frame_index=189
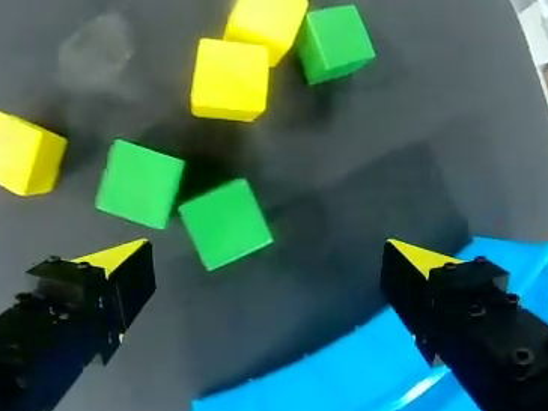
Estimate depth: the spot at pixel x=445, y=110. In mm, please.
173 mm
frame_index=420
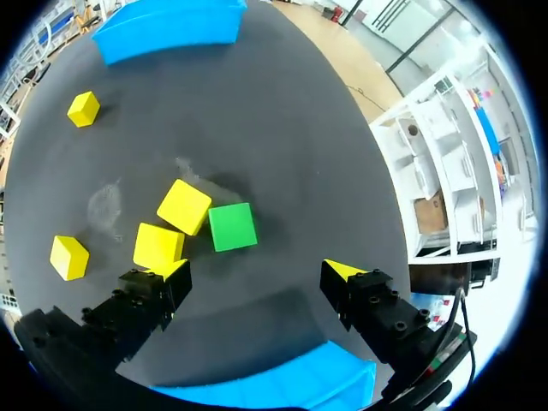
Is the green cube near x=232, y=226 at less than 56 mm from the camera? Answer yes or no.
no
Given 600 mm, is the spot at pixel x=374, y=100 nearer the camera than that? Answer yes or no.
no
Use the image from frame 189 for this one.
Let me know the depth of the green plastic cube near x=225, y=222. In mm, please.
124 mm
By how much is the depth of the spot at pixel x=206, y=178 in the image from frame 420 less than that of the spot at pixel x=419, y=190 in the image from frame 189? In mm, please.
26 mm
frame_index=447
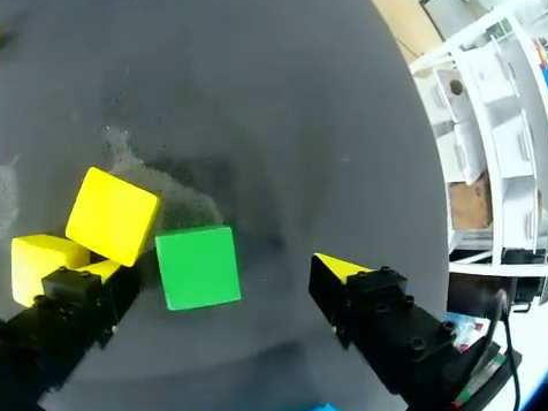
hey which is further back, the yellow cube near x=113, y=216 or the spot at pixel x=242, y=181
the spot at pixel x=242, y=181
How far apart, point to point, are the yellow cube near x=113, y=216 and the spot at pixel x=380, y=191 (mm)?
146 mm
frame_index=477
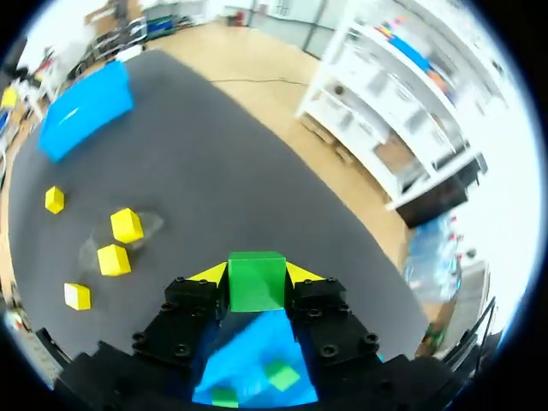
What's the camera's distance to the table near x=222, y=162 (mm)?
249 mm
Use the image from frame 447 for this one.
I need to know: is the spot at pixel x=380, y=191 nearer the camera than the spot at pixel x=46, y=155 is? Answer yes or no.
no
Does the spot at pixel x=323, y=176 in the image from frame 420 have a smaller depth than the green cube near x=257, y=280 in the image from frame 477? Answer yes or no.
no
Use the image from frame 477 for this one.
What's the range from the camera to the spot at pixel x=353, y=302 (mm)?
204 mm
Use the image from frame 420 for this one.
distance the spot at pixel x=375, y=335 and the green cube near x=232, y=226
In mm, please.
103 mm
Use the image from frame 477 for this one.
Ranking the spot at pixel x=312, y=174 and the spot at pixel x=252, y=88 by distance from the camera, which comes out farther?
the spot at pixel x=252, y=88
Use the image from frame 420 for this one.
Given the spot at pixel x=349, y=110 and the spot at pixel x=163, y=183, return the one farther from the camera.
the spot at pixel x=349, y=110
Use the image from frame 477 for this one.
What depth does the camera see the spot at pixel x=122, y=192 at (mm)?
201 mm
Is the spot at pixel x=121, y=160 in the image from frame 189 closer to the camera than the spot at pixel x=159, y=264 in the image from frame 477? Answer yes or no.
yes
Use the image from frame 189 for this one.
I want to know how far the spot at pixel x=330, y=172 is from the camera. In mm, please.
161 mm
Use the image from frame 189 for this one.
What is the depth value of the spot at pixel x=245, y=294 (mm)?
159 mm
